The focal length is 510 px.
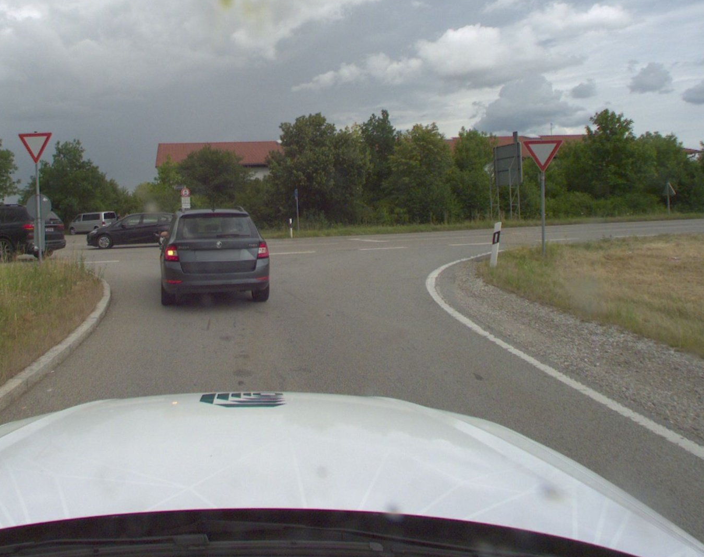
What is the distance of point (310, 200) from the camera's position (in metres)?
36.7

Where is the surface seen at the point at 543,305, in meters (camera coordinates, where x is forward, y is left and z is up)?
(7.95, -2.51, -0.31)

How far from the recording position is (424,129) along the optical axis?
3814 cm

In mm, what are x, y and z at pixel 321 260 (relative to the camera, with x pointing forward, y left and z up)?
(13322, 860, 453)

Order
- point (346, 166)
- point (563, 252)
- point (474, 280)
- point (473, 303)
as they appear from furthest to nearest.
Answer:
1. point (346, 166)
2. point (563, 252)
3. point (474, 280)
4. point (473, 303)

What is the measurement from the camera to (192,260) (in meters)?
6.80

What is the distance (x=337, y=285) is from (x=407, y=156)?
3064 centimetres

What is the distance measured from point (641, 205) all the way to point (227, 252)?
42.9m

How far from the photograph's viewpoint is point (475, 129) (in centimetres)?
4531

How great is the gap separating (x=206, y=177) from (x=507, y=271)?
33.8 metres

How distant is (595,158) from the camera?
43.6 metres

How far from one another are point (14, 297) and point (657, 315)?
8.22 m

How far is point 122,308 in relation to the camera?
23.3ft

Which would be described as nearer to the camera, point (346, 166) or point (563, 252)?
point (563, 252)

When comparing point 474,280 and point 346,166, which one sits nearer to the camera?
point 474,280

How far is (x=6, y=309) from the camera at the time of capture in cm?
585

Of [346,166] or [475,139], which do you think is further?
[475,139]

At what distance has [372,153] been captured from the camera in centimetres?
4309

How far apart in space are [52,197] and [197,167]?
50.7 ft

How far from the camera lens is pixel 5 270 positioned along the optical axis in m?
8.42

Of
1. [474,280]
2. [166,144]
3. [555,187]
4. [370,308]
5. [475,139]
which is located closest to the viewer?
[370,308]

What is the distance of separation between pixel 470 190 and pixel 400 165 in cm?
508

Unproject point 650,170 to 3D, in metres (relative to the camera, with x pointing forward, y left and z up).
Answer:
(43.97, -21.86, 8.46)
